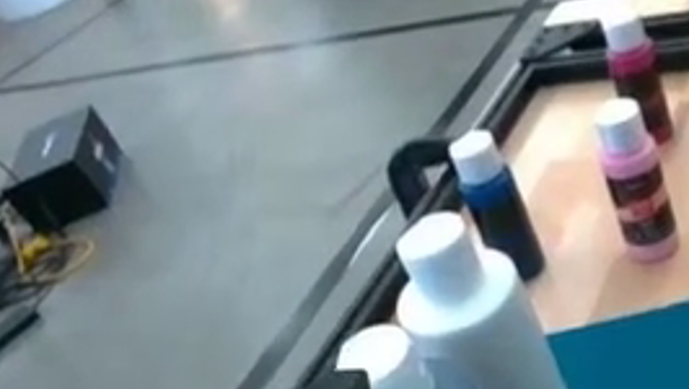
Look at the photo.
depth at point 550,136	66.7 centimeters
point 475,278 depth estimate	31.0 centimeters
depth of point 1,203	342.7 centimeters
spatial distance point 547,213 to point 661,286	12.6 centimeters
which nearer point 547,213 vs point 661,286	point 661,286
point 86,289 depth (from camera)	290.7 centimeters
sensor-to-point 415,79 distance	318.8 centimeters
